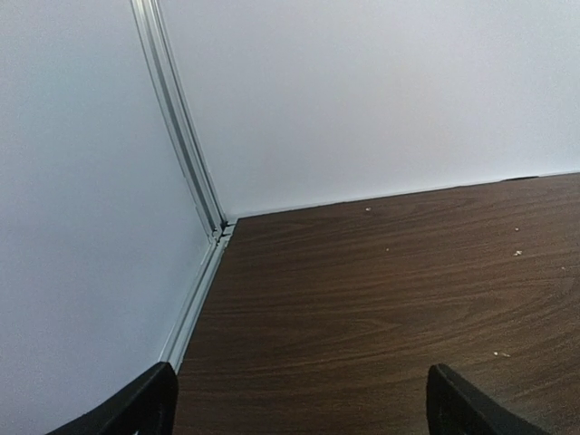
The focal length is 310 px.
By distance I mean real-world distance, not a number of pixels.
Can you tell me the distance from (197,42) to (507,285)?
0.502 metres

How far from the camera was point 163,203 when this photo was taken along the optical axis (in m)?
0.372

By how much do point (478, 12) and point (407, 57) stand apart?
5.62 inches

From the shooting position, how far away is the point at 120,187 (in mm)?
292

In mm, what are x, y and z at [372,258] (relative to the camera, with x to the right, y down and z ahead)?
(83, 36, 333)

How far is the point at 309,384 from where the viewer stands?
21.7 cm

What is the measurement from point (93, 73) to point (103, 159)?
0.324ft

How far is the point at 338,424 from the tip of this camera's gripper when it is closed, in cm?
12.8

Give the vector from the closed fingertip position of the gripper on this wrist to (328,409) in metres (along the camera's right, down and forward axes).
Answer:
(0.022, 0.080, 0.102)

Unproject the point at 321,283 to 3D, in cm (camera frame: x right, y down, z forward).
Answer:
(2.5, 5.9, 31.8)

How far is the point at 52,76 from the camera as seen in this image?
19.3 centimetres

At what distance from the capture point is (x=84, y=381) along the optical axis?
0.588 ft

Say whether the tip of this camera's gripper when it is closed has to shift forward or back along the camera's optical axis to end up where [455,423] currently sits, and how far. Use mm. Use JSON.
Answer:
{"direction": "back", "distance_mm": 22}

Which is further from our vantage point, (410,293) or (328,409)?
(410,293)

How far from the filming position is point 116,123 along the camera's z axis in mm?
292

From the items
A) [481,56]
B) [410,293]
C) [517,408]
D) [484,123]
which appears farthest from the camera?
[484,123]

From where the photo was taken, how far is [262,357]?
249 mm

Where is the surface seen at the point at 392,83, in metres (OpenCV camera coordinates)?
(0.137, -0.205, 0.391)

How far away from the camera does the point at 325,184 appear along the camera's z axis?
1.563 feet

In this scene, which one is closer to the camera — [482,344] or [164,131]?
[482,344]

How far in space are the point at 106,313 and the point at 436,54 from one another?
20.17 inches

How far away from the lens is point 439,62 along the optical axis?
36.7 centimetres

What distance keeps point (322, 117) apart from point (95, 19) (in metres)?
0.336

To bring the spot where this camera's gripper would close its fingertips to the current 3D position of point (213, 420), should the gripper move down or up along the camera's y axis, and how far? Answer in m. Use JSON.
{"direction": "down", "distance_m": 0.099}

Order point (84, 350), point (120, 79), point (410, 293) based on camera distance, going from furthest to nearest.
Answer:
point (120, 79)
point (410, 293)
point (84, 350)

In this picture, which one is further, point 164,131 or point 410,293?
point 164,131

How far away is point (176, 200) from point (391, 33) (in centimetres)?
38.6
